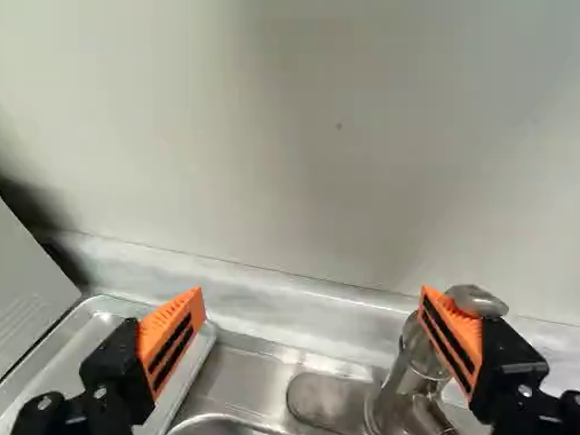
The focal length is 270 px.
**Question:** how far away is the spot at (36, 65) from the camera in this shot
I need it in centimetres.
**Answer:** 28.6 centimetres

**Question:** Could you estimate how far the spot at (307, 298) is from the camera in centimetres?
**Answer:** 34.6 centimetres

**Question:** How far away does the spot at (349, 121) sit from the point where this was shot in centimetres?
**Answer:** 22.5 centimetres

**Question:** Check which of the spot at (509, 33) and the spot at (443, 126) is farther from the camera.
**Answer:** the spot at (443, 126)

**Question:** Can you tell how far the spot at (196, 39) is from the camera in centimetres?
**Answer:** 22.5 centimetres

**Question:** Quick one: depth of the spot at (506, 289) in centimetres?
**Answer:** 27.4 centimetres

**Question:** Give an estimate of the distance between the spot at (506, 289) and the spot at (443, 126). I need it in centimetres.
**Answer:** 20.0 centimetres

